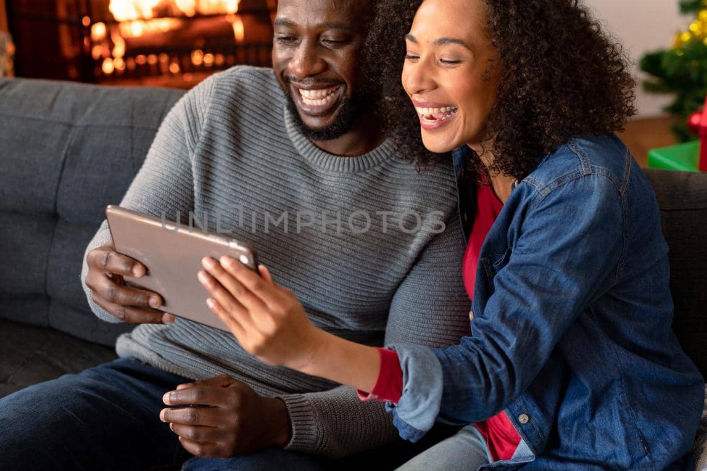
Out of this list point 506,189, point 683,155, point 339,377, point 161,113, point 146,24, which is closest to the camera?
point 339,377

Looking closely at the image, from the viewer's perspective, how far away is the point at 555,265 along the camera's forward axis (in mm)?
1021

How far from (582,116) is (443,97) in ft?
0.55

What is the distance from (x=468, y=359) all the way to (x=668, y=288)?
329 millimetres

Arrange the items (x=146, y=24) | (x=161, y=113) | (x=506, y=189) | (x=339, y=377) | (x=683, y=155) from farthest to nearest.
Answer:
1. (x=146, y=24)
2. (x=683, y=155)
3. (x=161, y=113)
4. (x=506, y=189)
5. (x=339, y=377)

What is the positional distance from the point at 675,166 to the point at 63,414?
4.52 ft

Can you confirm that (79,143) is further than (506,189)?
Yes

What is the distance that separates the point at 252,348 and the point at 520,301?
0.98 ft

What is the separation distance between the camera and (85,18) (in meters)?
3.32

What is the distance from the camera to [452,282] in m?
1.35

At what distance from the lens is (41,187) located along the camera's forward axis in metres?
1.72

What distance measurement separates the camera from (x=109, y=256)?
1258 mm

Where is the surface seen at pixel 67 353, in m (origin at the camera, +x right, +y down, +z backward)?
(-0.54, 0.22, -1.70)

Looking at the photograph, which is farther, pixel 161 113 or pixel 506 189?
pixel 161 113

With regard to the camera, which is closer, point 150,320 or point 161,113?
point 150,320

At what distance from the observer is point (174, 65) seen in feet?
11.3

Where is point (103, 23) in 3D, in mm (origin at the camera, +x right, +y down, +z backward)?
(-928, -786, -3349)

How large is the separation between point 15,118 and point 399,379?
1.11 meters

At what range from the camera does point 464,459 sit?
130cm

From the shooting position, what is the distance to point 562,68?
112cm

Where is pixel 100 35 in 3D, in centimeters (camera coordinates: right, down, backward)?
(-95, -75, -338)

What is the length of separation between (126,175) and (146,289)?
1.58 ft

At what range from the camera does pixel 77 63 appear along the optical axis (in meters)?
3.43
